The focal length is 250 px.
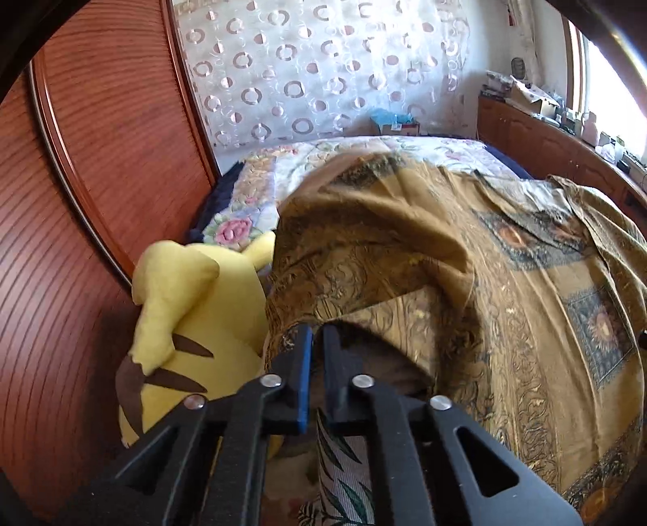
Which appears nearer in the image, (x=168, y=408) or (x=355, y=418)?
(x=355, y=418)

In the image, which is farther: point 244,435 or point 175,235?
point 175,235

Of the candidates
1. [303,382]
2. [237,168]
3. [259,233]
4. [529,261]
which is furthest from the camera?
[237,168]

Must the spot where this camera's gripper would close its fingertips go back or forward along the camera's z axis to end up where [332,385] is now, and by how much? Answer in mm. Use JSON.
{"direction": "back", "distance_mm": 53}

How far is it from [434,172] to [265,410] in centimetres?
29.0

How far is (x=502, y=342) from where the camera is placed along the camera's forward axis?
115 millimetres

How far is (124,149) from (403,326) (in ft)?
2.436

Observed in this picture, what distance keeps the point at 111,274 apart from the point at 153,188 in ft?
0.991

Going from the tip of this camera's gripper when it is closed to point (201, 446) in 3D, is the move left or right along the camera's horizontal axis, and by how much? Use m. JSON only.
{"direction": "left", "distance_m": 0.033}

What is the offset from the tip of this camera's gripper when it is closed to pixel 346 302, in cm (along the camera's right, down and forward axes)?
(1.8, -1.6, 2.1)

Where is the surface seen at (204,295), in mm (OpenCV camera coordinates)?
(-159, 34, 324)

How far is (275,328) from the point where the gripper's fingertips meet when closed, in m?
0.051

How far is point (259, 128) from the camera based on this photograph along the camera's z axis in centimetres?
167.6

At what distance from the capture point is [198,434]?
0.053 meters

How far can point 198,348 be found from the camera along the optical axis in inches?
11.43

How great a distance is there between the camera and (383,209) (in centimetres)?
17.5

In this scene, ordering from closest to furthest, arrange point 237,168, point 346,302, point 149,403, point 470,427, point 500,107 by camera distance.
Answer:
point 470,427 → point 346,302 → point 149,403 → point 237,168 → point 500,107

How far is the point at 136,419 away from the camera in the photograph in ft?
0.610

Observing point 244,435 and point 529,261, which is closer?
point 244,435

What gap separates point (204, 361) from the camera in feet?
0.922

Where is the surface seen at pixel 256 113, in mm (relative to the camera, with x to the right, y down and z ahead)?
(-462, -1201, 1590)

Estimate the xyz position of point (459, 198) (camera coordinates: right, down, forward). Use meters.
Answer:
(0.159, -0.082, 0.239)

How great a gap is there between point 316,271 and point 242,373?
8.27 inches

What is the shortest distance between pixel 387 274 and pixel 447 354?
0.205 ft

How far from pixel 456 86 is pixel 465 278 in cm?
219.0

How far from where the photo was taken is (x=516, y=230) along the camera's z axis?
207 mm

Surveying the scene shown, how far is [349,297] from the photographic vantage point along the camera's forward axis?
15.3 centimetres
